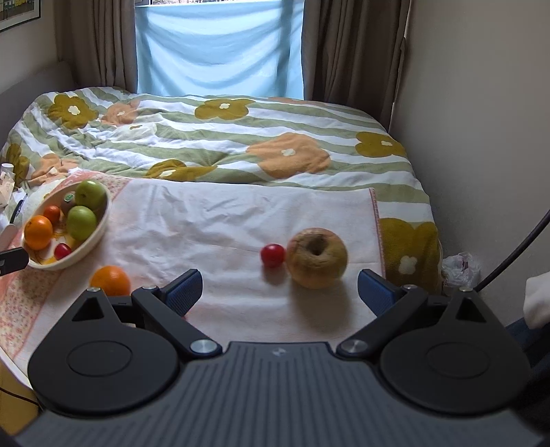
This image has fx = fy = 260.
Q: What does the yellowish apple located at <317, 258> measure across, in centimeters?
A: Around 6.9 centimeters.
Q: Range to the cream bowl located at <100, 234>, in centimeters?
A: Around 31.2 centimeters.
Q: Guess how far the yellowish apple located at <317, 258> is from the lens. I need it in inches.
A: Around 10.6 inches.
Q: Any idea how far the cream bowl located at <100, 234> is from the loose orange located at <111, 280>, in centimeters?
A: Around 11.7 centimeters.
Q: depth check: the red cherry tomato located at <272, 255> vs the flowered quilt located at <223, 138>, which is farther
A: The flowered quilt.
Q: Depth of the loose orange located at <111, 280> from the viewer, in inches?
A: Around 9.3 inches.
